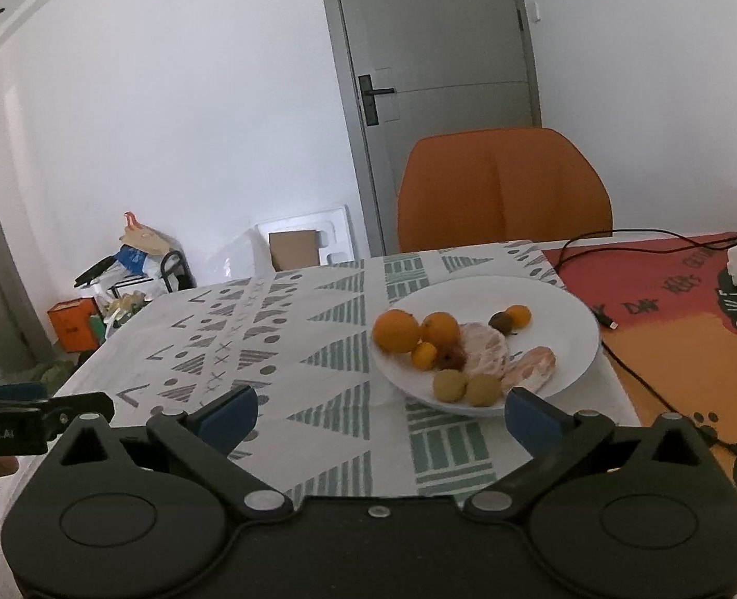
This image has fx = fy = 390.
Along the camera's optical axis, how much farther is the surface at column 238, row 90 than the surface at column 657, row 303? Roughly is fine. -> 1188 millimeters
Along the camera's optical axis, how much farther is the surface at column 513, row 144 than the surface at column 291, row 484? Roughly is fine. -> 520 millimeters
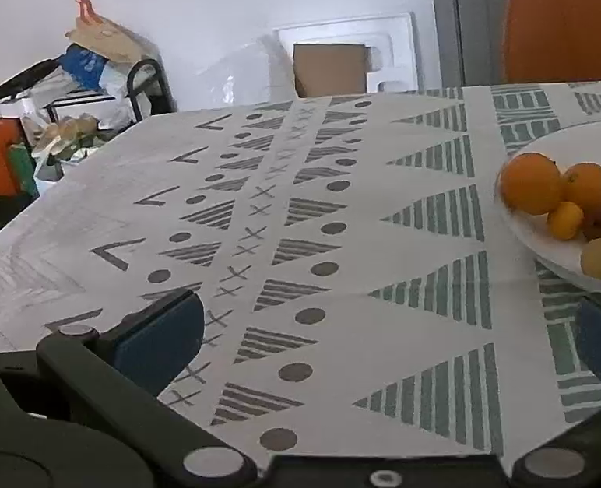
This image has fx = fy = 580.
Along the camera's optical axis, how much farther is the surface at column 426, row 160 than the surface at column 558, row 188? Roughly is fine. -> 145 millimeters
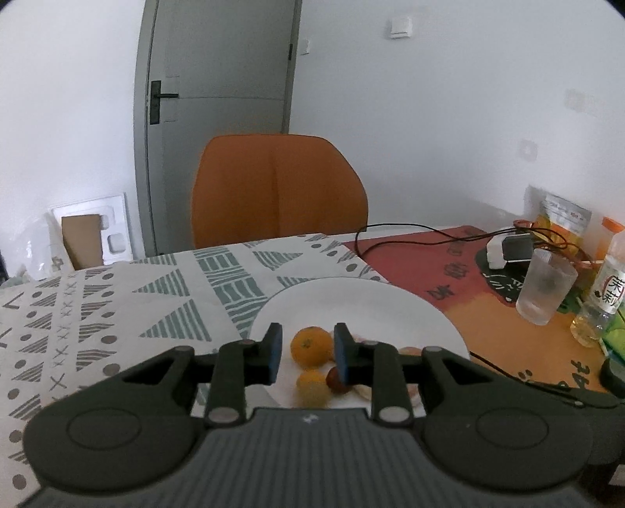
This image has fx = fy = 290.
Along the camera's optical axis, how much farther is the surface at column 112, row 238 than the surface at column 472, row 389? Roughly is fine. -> 1271 millimeters
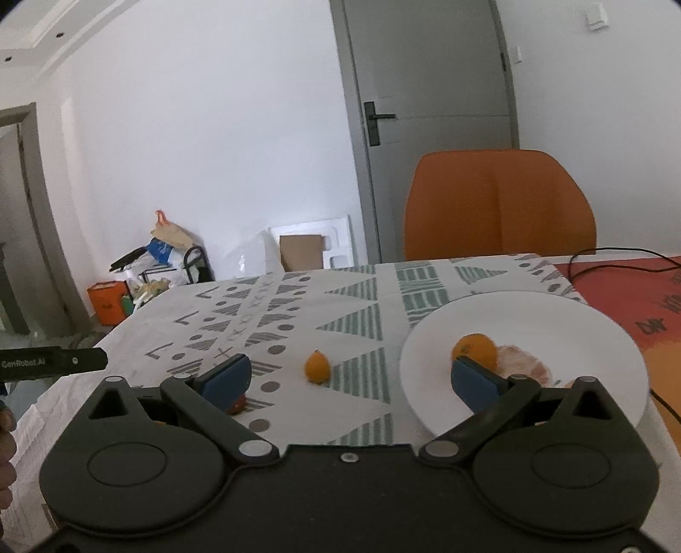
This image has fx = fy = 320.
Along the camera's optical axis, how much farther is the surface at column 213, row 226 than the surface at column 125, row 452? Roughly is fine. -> 1753 millimeters
